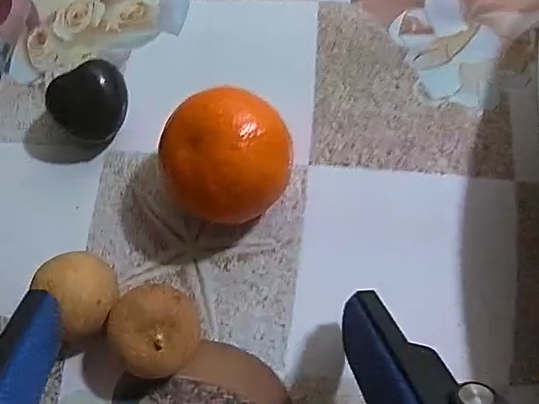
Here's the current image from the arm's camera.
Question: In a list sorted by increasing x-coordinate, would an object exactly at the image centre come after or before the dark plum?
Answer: After.

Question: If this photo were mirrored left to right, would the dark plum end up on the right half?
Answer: Yes.

